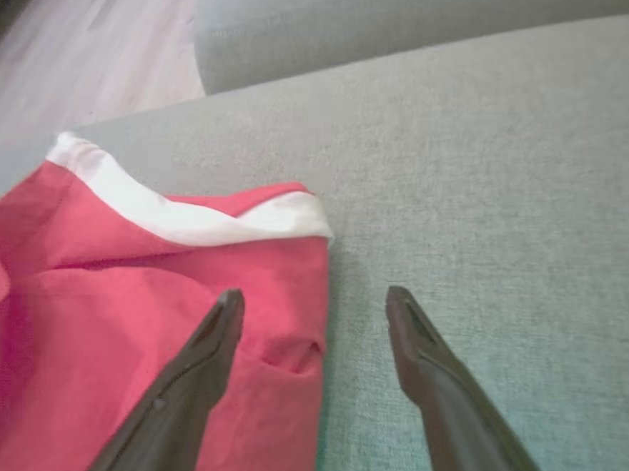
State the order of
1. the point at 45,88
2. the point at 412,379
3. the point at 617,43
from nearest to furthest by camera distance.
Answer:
the point at 412,379 → the point at 617,43 → the point at 45,88

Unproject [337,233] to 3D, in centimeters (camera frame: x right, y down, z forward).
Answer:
(1.2, -0.1, 18.2)

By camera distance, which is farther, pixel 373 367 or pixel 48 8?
pixel 48 8

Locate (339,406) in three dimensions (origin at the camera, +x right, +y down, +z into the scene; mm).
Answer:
(10, 71, 139)

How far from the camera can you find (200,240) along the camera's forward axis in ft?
0.430

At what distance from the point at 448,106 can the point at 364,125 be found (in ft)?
0.158

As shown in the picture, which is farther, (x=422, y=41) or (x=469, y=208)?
(x=422, y=41)

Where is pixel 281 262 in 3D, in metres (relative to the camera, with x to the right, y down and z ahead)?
(-0.013, 0.010, 0.134)

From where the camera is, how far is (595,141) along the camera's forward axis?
17.0 cm

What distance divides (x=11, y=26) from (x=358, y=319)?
2.681 m

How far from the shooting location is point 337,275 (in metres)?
0.170

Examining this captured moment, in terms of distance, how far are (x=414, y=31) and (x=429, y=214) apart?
0.296 meters

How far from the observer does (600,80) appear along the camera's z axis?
19.1 centimetres

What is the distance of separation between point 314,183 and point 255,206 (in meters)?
0.078

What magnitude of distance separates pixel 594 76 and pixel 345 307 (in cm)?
18.2

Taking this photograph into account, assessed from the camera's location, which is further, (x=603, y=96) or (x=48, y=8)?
(x=48, y=8)

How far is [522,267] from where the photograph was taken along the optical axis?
0.147 meters

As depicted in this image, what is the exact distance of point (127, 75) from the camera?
3.889 feet

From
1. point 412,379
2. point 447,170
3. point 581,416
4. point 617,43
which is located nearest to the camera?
point 412,379

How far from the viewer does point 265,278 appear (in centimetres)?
13.2

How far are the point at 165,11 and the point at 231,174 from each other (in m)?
1.413

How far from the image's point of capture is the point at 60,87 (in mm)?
1321

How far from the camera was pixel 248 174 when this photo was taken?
0.228 metres
